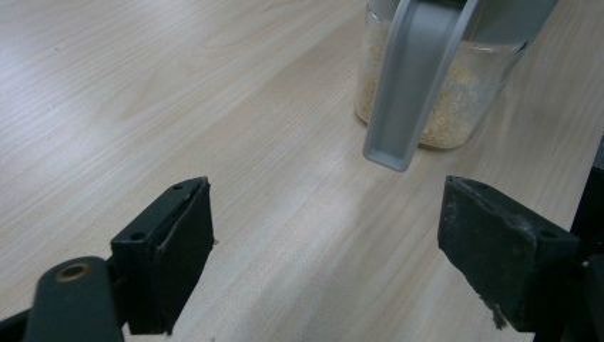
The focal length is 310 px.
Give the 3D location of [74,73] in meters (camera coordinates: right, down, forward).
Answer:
(-0.171, -0.074, 0.230)

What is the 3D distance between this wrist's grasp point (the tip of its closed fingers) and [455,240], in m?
0.045

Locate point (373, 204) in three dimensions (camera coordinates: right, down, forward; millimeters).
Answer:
(37, 17, 159)

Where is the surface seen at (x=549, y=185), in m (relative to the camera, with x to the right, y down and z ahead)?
(0.131, 0.008, 0.163)

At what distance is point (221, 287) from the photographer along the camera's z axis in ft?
0.450

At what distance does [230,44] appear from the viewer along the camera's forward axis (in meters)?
0.245

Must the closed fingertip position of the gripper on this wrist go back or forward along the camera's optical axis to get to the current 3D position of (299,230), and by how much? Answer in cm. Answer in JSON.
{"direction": "forward", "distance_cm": 3.9}

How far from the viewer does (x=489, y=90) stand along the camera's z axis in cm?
14.5

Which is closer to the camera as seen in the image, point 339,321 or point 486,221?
point 486,221

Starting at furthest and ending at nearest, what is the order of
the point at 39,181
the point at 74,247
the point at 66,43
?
1. the point at 66,43
2. the point at 39,181
3. the point at 74,247

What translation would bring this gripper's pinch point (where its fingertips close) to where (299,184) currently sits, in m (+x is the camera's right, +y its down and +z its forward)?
(-0.011, 0.000, 0.054)

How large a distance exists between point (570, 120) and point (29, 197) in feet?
1.043

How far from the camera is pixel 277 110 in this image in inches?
7.90

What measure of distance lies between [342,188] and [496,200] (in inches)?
3.66

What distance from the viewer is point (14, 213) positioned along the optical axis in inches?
6.37

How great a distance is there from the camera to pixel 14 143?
0.191 meters

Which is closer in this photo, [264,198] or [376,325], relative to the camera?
[376,325]

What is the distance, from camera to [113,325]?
0.049 m

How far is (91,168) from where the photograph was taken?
177mm

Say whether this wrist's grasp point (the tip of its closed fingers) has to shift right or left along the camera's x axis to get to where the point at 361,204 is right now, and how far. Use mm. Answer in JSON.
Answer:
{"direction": "right", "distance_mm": 21}

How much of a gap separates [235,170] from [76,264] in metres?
0.112

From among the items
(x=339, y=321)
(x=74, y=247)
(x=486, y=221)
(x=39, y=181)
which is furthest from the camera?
(x=39, y=181)

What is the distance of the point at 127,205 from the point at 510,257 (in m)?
0.168

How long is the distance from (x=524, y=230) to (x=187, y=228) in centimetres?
7.7

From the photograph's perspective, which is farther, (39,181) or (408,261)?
(39,181)

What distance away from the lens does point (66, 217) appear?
0.523 feet

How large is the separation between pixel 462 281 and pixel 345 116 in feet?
0.366
